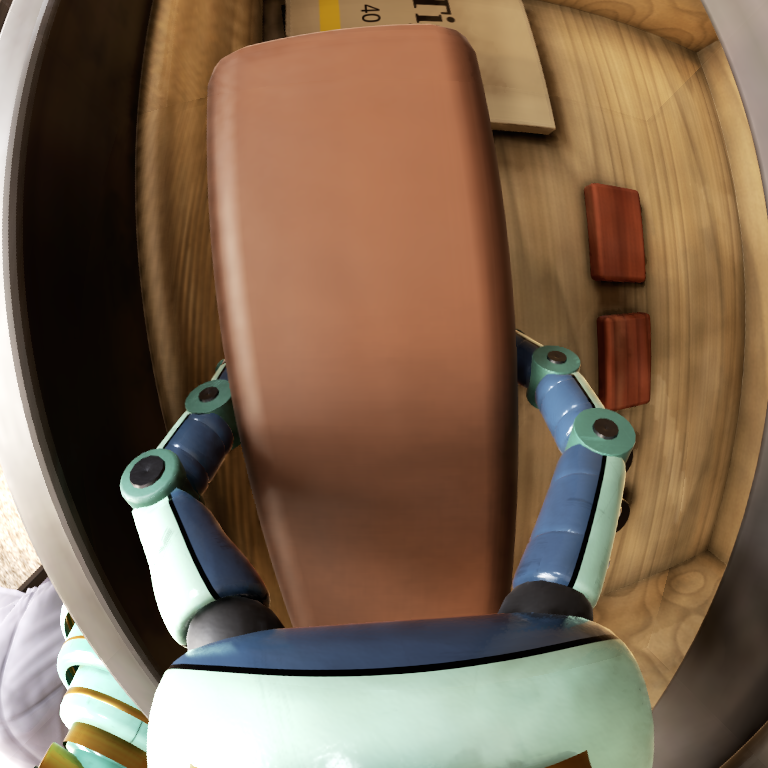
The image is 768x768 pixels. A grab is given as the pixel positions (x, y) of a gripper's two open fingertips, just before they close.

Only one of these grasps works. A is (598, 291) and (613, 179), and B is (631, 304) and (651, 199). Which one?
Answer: A

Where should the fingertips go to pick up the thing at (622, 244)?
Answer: [[582, 179], [633, 290]]

